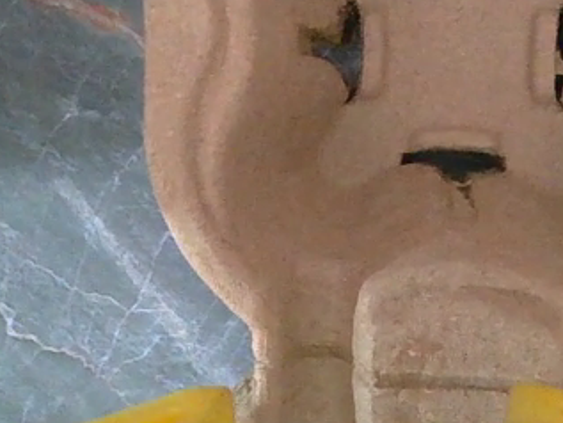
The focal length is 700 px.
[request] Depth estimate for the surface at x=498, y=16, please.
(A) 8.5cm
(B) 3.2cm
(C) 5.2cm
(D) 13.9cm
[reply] (D)
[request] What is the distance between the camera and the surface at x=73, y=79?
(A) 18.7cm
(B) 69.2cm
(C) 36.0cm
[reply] (A)
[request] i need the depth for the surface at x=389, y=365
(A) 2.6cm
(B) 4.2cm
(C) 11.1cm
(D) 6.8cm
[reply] (C)
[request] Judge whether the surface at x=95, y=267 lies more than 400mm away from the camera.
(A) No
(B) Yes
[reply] (A)
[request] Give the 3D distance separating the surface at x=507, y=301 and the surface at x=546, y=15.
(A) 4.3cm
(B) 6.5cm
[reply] (B)
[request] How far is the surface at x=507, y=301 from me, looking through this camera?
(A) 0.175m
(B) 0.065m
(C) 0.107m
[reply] (C)
